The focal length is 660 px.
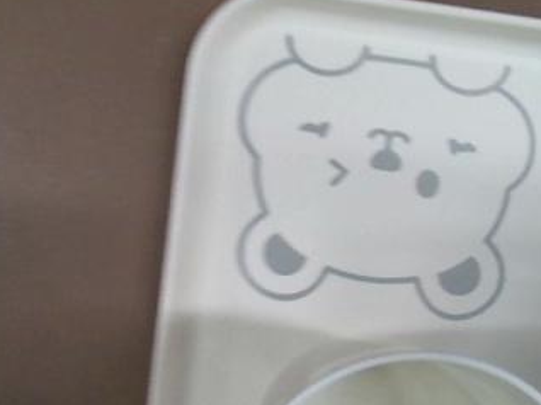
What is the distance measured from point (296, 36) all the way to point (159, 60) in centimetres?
4.8

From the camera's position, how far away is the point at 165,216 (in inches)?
9.04

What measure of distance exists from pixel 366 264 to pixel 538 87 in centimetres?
8.6

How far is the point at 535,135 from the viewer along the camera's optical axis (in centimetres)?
23.2

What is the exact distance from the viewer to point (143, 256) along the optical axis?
0.23 m

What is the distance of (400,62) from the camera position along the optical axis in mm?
231

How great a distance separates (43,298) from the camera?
22.8 cm

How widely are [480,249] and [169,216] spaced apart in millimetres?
109

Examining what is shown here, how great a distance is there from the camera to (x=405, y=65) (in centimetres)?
23.1

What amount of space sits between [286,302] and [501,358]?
0.08 meters

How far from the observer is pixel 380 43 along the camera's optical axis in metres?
0.23

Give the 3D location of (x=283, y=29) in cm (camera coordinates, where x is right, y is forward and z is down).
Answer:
(0.4, 22.9, -5.8)

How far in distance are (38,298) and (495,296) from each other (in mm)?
160

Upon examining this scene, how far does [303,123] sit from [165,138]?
4.8 cm

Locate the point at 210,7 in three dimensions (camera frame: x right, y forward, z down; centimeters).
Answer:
(-2.1, 23.3, -6.7)

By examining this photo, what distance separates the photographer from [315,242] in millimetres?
228

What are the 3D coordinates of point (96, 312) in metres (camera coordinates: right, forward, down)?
(-0.060, 0.228, 0.038)

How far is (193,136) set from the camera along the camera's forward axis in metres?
0.22
